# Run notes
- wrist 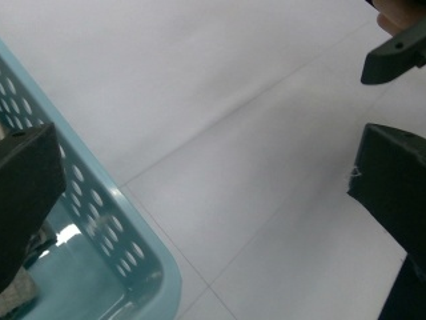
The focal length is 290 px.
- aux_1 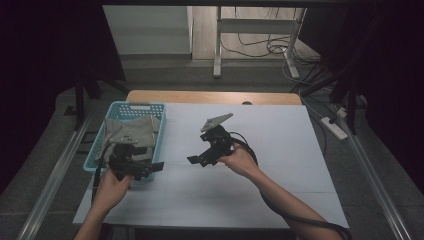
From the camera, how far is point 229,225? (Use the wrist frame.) 22.2 cm, roughly.
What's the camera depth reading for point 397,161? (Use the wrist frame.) The depth is 7.1 cm.
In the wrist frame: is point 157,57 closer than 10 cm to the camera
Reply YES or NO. NO.
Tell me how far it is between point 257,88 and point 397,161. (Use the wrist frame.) About 25.4 cm, straight-line.
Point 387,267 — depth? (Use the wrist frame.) About 26.0 cm.
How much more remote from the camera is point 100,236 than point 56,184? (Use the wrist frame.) It's 7.8 cm deeper.
